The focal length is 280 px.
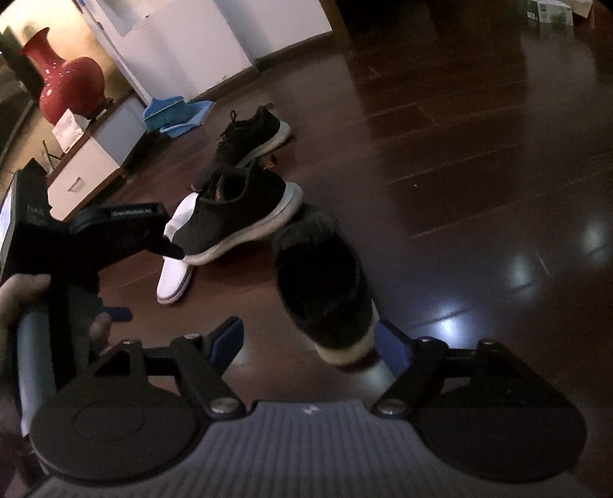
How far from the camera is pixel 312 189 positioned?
490 millimetres

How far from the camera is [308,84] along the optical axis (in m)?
0.808

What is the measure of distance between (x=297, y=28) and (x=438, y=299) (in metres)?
1.363

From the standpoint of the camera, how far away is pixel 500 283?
0.276 m

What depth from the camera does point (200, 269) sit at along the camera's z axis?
49.1 centimetres

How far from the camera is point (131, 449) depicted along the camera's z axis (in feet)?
0.119

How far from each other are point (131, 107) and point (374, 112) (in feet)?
3.797

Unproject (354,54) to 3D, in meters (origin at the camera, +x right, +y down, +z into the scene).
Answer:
(0.183, -0.763, 0.868)

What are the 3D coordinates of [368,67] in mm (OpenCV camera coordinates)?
(198, -602, 745)

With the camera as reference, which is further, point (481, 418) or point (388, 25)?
point (388, 25)

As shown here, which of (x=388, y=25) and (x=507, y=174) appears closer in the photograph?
(x=507, y=174)

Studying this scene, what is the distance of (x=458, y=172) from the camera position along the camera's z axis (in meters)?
0.387

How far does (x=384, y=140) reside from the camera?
1.629 ft

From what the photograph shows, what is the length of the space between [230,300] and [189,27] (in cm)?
122.7

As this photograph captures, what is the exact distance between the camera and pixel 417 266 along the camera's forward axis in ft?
1.097

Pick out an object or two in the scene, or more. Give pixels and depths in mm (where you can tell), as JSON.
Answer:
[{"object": "white slipper", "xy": [174, 272], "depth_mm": 475}, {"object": "black sneaker", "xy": [245, 214], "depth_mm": 368}, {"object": "red vase", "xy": [61, 80]}, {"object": "low white cabinet", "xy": [88, 168], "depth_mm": 893}]

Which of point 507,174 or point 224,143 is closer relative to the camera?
point 507,174

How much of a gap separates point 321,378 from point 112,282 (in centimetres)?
61.3
